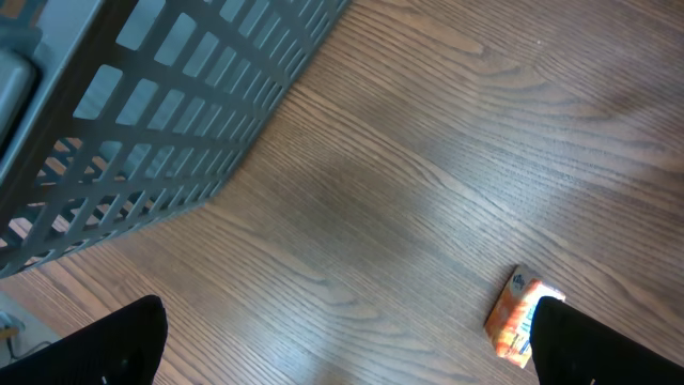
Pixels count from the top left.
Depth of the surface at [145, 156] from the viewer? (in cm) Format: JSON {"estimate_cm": 20.4}
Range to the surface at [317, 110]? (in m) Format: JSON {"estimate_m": 0.367}
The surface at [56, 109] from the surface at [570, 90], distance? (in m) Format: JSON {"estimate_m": 0.384}
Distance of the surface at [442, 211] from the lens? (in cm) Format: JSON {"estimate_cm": 34.9}
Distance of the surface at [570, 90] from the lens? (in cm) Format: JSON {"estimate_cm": 32.6}
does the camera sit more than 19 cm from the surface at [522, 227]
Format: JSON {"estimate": true}
